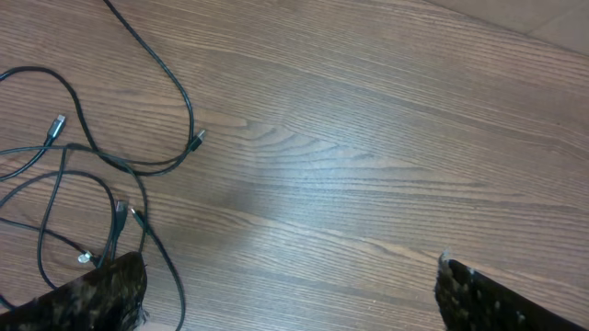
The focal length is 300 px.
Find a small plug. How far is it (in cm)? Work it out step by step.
Position in the image: (56, 129)
Opposite edges: (50, 138), (63, 116)
Span in the image = √((63 − 50)² + (138 − 116)²) = 26 px
Real span ≈ 3.2 cm
Distance = focal length × real span / span in the image = 300 × 3.2 / 26 = 36.9 cm
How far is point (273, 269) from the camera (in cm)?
40.3
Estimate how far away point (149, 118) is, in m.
0.39
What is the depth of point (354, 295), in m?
0.42
